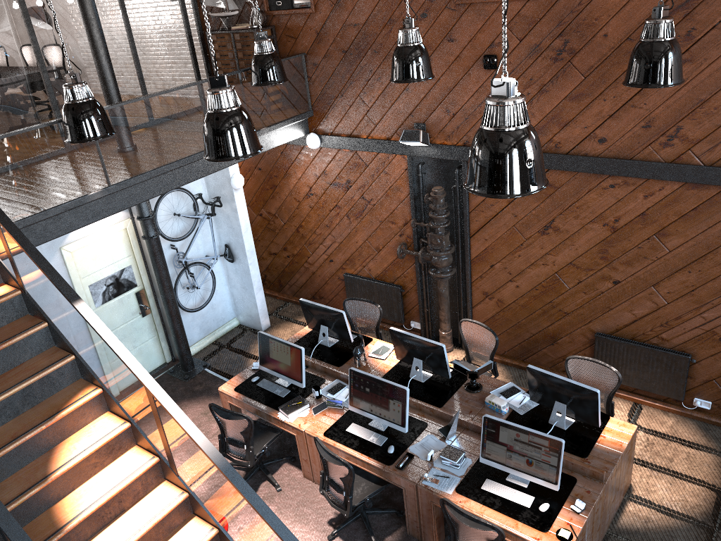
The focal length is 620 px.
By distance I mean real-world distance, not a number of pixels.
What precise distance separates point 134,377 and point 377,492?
264 cm

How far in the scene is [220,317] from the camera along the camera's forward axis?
9631mm

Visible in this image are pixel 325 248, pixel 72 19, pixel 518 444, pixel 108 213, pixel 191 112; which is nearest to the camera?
pixel 518 444

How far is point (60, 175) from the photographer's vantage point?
19.1 ft

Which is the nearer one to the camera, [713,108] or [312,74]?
[713,108]

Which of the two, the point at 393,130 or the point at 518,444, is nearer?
the point at 518,444

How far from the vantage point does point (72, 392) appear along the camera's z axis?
4771mm

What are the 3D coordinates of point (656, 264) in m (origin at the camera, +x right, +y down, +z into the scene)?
(3.10, -0.06, 6.54)

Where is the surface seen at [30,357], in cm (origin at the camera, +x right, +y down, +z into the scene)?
(-255, 67, 483)

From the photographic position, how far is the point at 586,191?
6.65 meters

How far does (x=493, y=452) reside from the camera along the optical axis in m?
5.50

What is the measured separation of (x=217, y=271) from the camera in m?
9.41

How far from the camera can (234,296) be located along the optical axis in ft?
31.8

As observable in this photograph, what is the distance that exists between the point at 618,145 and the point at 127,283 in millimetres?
6246

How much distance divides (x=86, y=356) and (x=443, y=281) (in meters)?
4.67

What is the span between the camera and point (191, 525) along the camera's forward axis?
4647 mm

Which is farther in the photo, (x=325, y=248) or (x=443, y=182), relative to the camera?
(x=325, y=248)

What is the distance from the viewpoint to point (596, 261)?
22.7 feet

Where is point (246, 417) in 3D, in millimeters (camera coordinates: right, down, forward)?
(-1140, 1463, 6221)

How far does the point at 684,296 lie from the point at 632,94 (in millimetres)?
2169

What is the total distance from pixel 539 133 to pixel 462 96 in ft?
3.20

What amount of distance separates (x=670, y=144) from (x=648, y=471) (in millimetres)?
3285

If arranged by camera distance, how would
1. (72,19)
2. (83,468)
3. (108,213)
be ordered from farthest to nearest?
(72,19), (108,213), (83,468)
